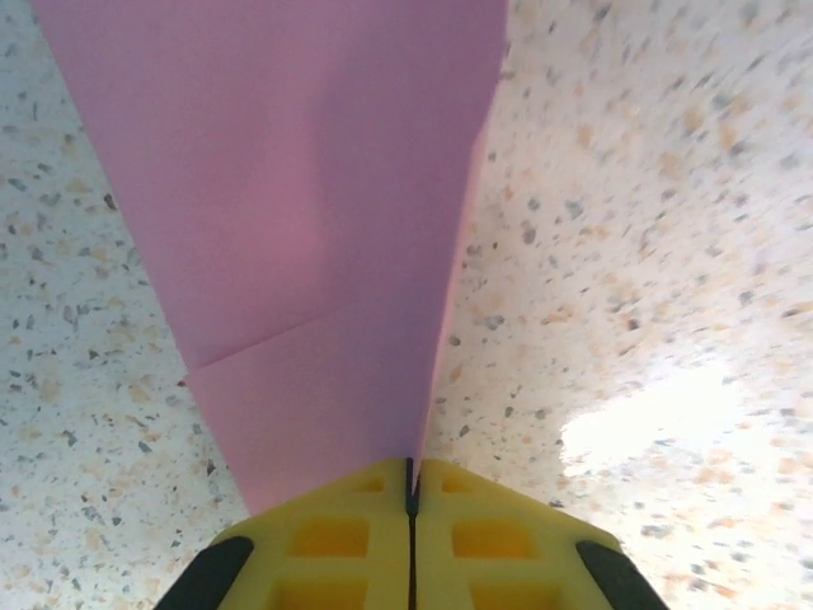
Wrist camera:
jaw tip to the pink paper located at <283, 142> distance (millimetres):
71
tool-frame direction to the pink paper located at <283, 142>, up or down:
up
